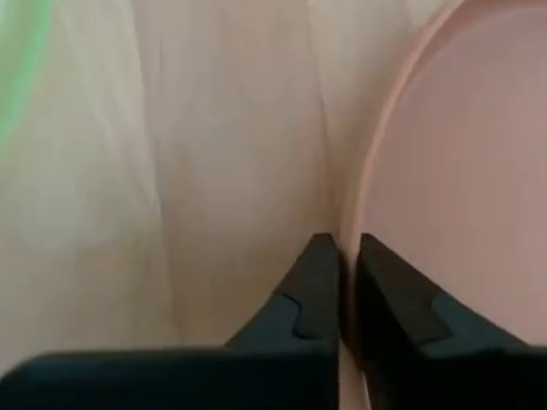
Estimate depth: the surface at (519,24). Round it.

14 centimetres.

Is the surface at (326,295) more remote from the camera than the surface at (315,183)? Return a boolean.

False

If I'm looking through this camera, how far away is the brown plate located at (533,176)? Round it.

14 centimetres.

